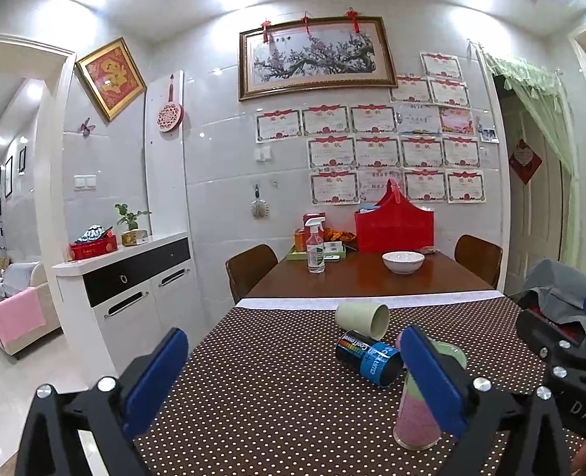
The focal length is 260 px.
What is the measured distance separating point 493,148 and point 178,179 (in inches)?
82.86

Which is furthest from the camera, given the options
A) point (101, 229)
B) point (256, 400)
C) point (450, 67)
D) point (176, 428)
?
point (450, 67)

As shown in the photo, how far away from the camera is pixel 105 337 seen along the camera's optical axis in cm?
87.4

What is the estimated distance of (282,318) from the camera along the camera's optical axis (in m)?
0.65

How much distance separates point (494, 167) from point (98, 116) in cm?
251.5

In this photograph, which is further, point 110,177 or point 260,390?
point 110,177

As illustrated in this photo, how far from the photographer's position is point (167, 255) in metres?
1.44

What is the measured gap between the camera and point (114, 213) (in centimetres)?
136.0

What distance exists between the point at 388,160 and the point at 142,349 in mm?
1717

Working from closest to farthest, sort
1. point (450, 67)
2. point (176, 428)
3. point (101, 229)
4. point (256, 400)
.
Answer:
point (176, 428) < point (256, 400) < point (101, 229) < point (450, 67)

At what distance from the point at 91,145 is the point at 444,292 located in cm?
188.6

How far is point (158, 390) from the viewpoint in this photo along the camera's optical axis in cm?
7.1

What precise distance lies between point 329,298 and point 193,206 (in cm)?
126.6

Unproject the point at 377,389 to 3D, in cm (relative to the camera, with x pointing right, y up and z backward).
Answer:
(13.8, -24.2, -35.0)

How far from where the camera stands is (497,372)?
0.30 metres

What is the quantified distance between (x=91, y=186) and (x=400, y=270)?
1.66 m

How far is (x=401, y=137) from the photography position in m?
1.34

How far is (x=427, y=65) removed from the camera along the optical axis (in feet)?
3.96

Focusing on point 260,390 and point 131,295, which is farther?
point 131,295

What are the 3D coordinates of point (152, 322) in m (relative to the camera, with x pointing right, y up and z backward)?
(-0.778, -0.455, -1.218)

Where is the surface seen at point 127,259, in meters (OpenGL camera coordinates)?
(-0.823, -0.095, -1.098)

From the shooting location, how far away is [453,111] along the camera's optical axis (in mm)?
1233
